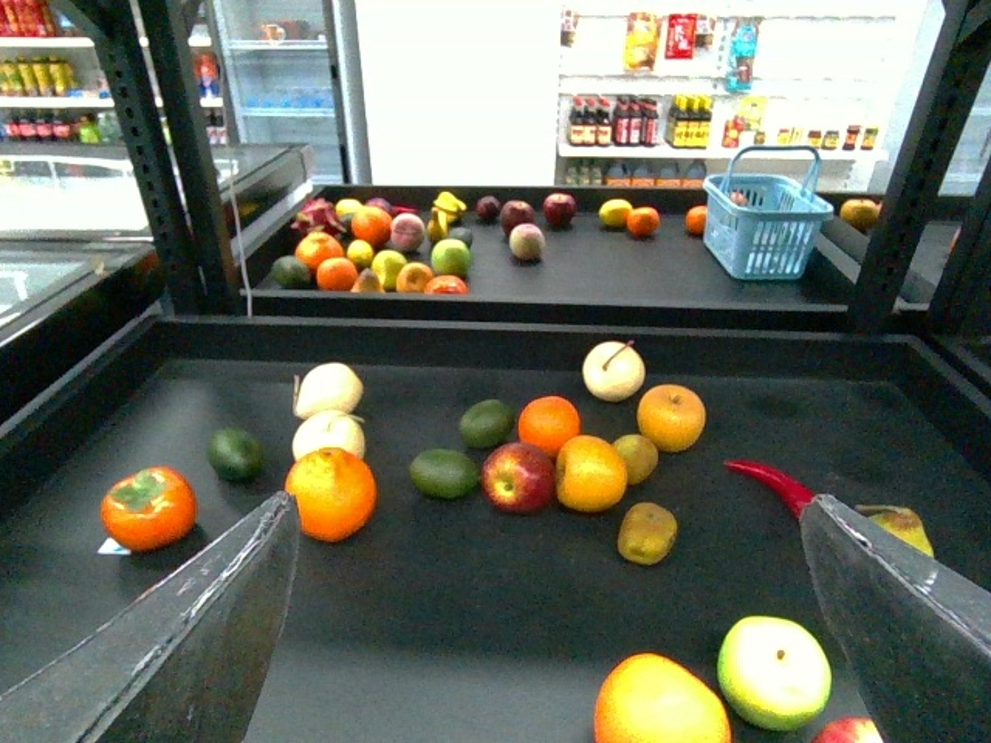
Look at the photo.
Q: Which edge of the image, right or left, should be trimmed inward to remove the red apple while keeping the red chilli pepper located at [770, 482]?
A: Left
Q: Looking from the camera, on which side of the red apple would you fail to find the red chilli pepper located at [770, 482], right or left?
A: Left
